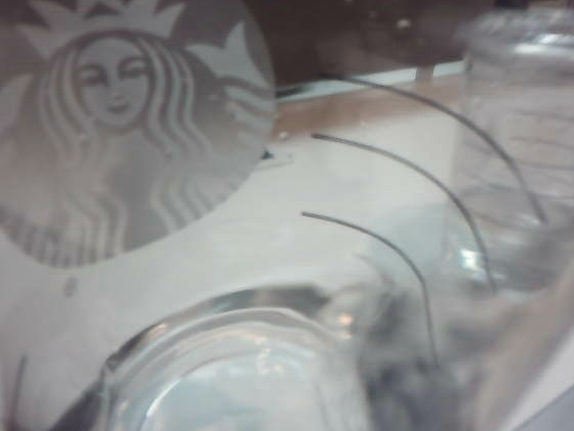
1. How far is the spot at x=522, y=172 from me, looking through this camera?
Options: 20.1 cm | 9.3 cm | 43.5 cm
20.1 cm
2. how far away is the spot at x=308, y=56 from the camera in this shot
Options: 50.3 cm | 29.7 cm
50.3 cm
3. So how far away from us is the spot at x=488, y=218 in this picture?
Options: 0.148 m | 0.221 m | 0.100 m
0.221 m
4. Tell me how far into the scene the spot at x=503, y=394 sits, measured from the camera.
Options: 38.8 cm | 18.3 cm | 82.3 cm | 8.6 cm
18.3 cm
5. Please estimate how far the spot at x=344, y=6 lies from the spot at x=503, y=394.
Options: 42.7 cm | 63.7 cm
42.7 cm
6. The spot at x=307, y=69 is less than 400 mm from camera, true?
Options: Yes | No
No
